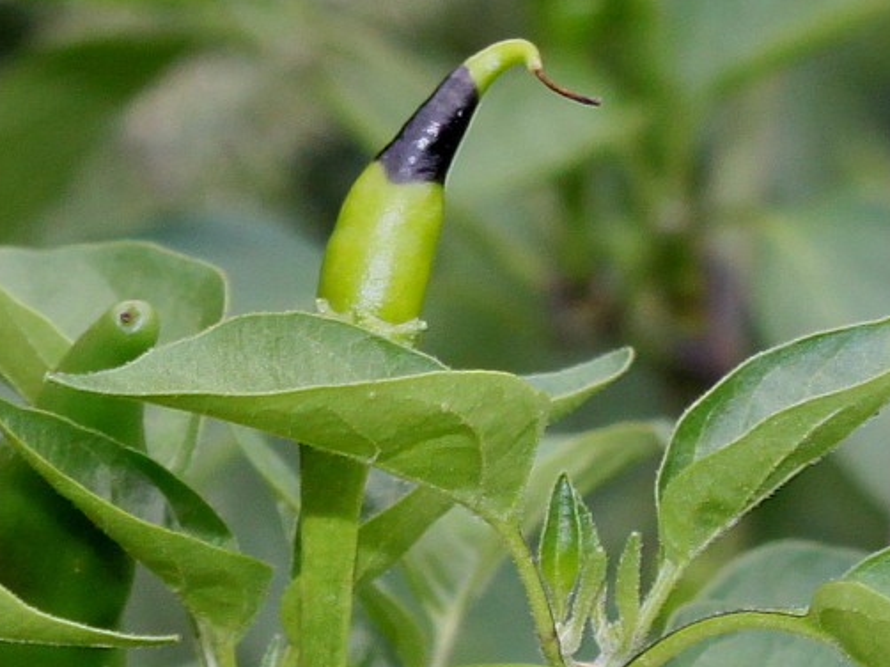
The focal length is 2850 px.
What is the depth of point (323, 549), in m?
0.20
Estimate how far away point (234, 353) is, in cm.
18.1
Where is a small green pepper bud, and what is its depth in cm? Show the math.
Location: (410, 197)
Opposite edges: (343, 314), (509, 38)
Size in pixels = sqrt((509 - 343)**2 + (314 - 38)**2) = 322 px
Physical size ~ 2.2 cm
Distance from the camera = focal length * physical size / size in pixels = 2850 * 2.2 / 322 = 19.5 cm
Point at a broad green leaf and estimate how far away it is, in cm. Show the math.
Location: (351, 401)
Opposite edges: (64, 376), (532, 444)
Size in pixels = sqrt((532 - 64)**2 + (444 - 376)**2) = 473 px
Physical size ~ 3.0 cm
Distance from the camera = focal length * physical size / size in pixels = 2850 * 3.0 / 473 = 18.1 cm
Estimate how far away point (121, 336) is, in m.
0.20
